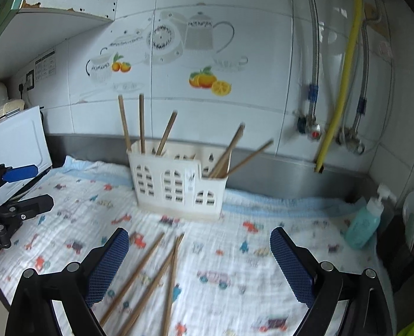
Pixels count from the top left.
Question: Pick the nearer of the spot at <77, 172> and the spot at <210, 60>.
Answer: the spot at <210, 60>

Question: Can you see whether the cream plastic utensil holder @ <179, 185> or the spot at <305, 147> is farther from the camera?
Answer: the spot at <305, 147>

Question: Camera distance of the spot at <171, 110> in centimeters?
Answer: 43.6 cm

Question: Between the cream plastic utensil holder @ <179, 185> and the spot at <308, 116>, what's the distance in centimeters?
Answer: 31.6 cm

Question: Work out how far the spot at <240, 75> is from the camera's viewpoint. In centimeters, please.
Answer: 36.9 cm

Question: How far is the spot at <250, 62> from where the picture was taken in centimeters?
Answer: 35.1 cm

Question: How far is the spot at <240, 75> to the spot at <250, 62> in centimeters?
Answer: 4.1 cm

